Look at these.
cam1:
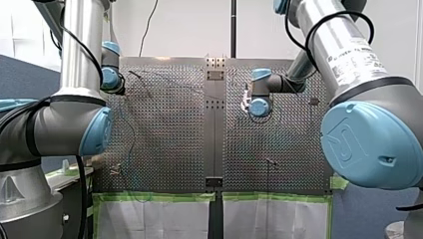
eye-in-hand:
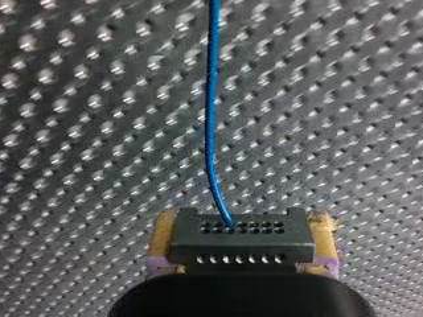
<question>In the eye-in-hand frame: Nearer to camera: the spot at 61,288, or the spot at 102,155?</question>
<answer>the spot at 102,155</answer>
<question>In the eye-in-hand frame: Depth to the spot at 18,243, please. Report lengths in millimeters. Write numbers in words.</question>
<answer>three hundred thirty-two millimetres</answer>
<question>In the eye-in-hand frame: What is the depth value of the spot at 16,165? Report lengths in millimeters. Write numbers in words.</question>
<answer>two hundred seventy-six millimetres</answer>
